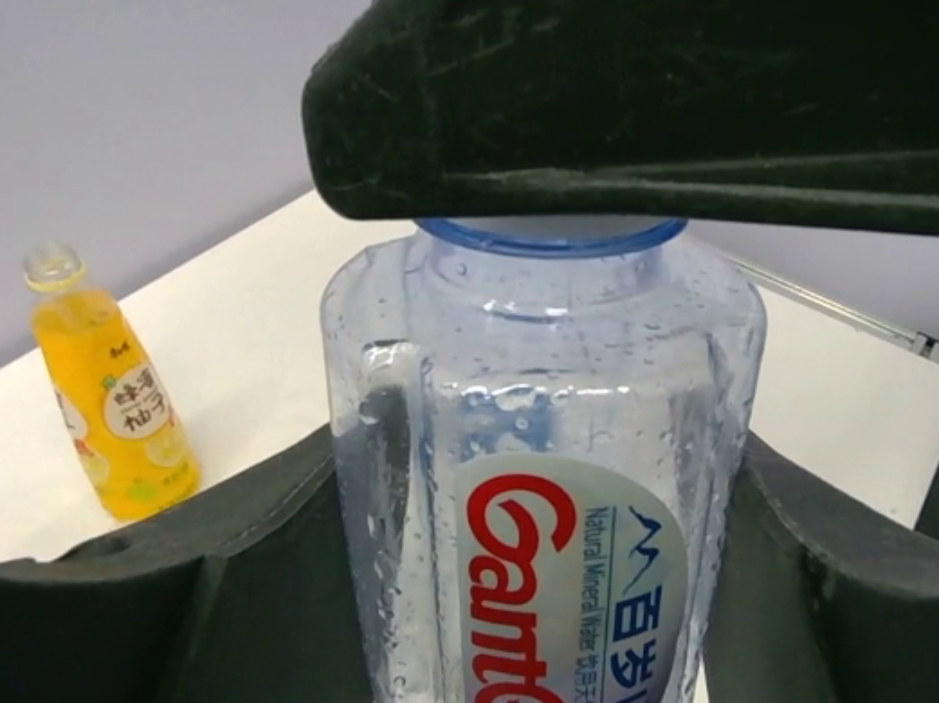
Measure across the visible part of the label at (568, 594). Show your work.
Real size ≈ 2.6 cm
Edge pixels: (462, 594), (687, 594)
Size in the image = 687 - 462 = 225 px
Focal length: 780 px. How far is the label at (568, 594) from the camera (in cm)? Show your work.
Distance = focal length × real size / size in the image = 780 × 2.6 / 225 = 9.0 cm
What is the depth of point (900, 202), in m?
0.064
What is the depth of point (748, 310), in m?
0.094
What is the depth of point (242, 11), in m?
0.719
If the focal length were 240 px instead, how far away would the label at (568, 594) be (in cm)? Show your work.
Distance = focal length × real size / size in the image = 240 × 2.6 / 225 = 2.8 cm
